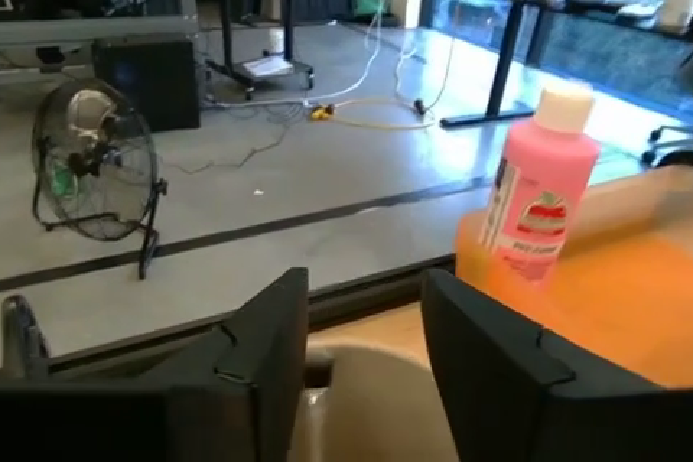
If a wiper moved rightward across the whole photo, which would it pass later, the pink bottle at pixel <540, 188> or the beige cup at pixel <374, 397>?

the pink bottle

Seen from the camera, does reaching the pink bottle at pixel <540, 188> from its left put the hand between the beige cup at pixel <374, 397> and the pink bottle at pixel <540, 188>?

yes

